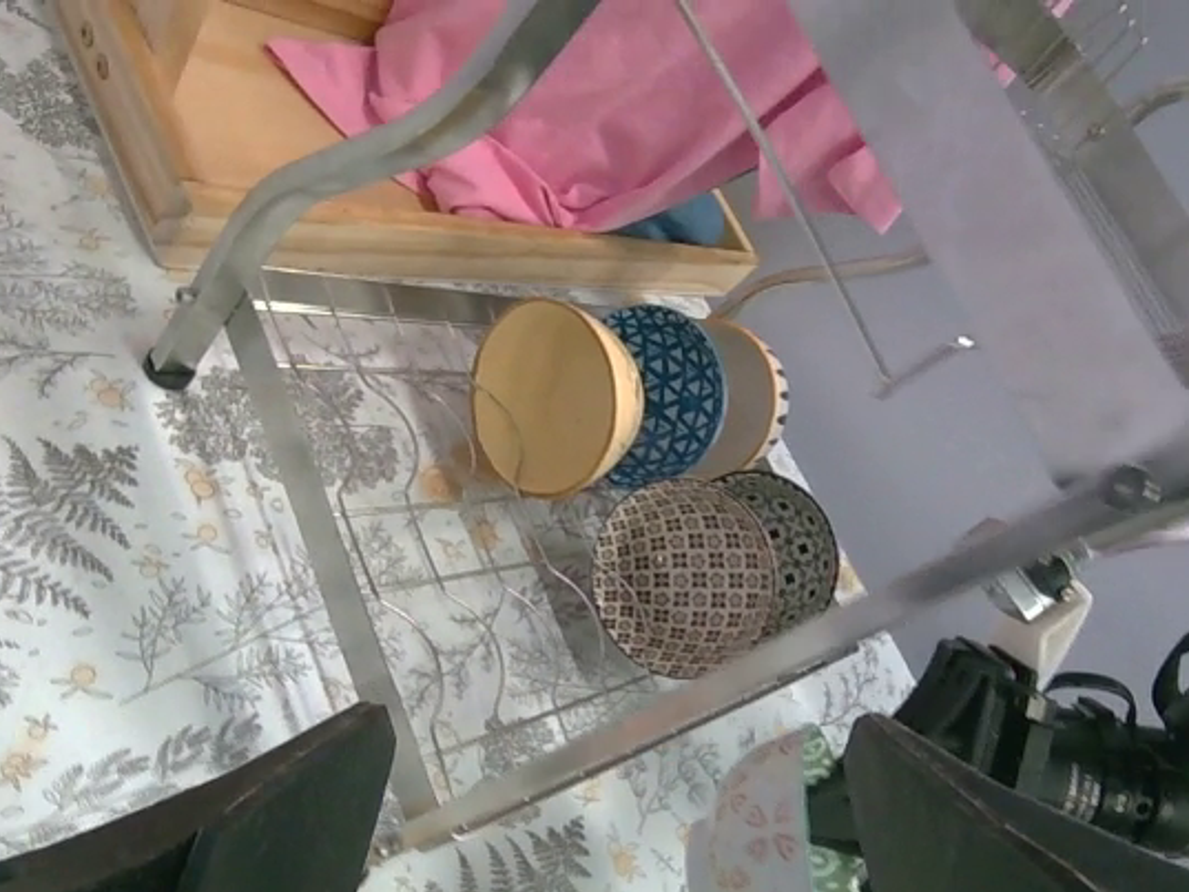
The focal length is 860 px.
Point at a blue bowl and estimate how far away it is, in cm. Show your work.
Pixel: (678, 364)
Opposite edges: (665, 308), (668, 478)
Size in pixels = √((668 − 665)² + (478 − 308)²) = 170 px
True size ≈ 10.4 cm
Depth = focal length × true size ÷ size in pixels = 860 × 10.4 ÷ 170 = 52.6 cm
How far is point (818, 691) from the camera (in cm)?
67.3
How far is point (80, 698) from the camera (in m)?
0.34
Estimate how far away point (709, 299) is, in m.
0.83
